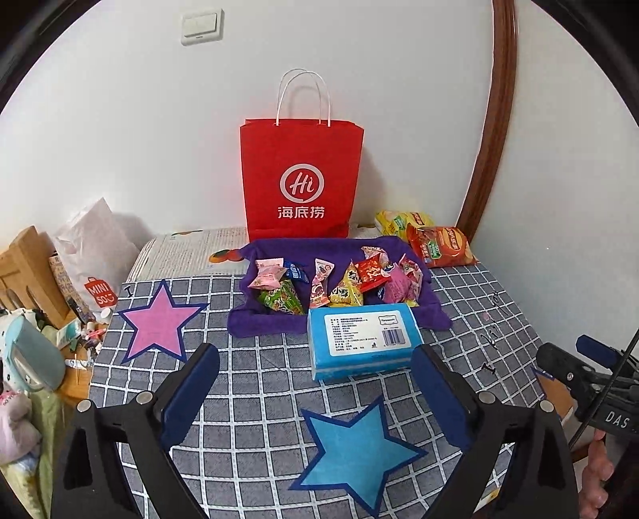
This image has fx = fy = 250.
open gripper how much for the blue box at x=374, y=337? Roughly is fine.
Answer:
96 millimeters
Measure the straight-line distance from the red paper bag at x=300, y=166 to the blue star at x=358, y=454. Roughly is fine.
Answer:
463 millimeters
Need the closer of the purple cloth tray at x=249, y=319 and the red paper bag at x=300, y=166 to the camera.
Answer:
The purple cloth tray
